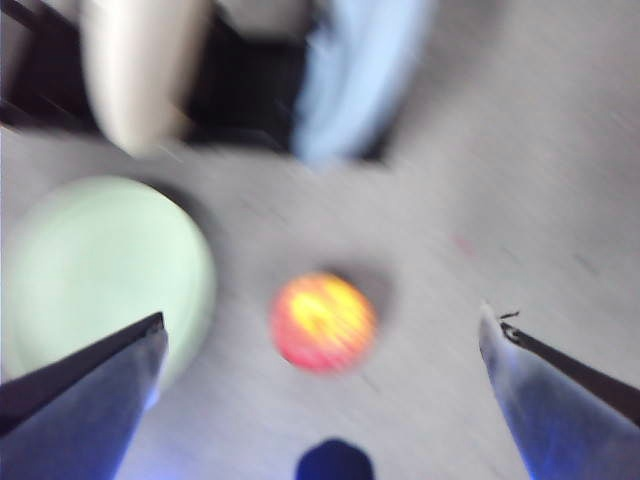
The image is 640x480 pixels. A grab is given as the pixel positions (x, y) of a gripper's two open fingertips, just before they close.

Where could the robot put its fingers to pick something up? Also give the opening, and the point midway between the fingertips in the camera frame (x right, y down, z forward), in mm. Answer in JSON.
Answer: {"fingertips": [[325, 384], [331, 265]], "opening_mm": 87, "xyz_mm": [0, 64, 338]}

